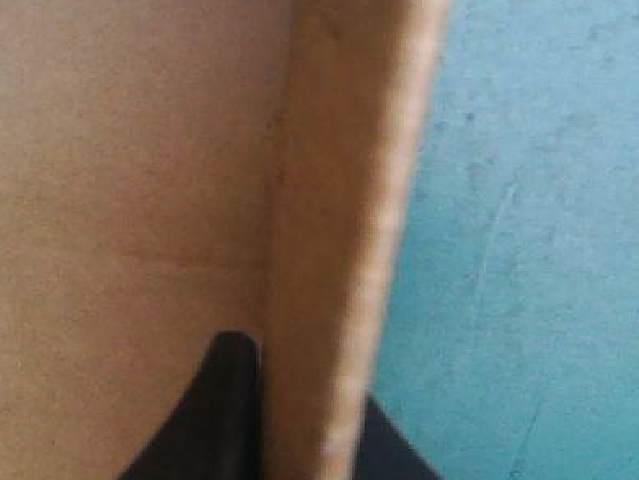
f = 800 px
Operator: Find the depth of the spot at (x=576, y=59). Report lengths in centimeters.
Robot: 17.9
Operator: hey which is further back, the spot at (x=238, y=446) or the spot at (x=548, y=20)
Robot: spot at (x=548, y=20)
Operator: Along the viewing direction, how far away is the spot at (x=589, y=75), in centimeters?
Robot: 18.0
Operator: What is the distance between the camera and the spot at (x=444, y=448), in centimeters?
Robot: 19.4
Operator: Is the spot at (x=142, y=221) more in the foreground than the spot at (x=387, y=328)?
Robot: Yes
